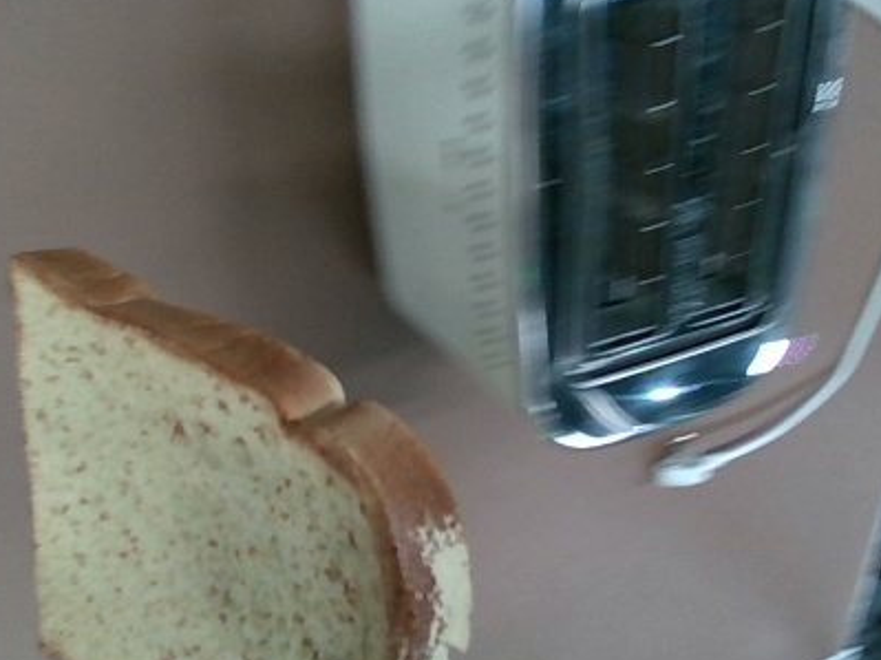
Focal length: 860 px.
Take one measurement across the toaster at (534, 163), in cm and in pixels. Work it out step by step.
Physical span ~ 21.9 cm
Opposite edges: (363, 163), (820, 163)
Apparent span = 820 - 363 = 457 px
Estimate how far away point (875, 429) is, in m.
0.813
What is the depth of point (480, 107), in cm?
32.0
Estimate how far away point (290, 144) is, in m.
0.445
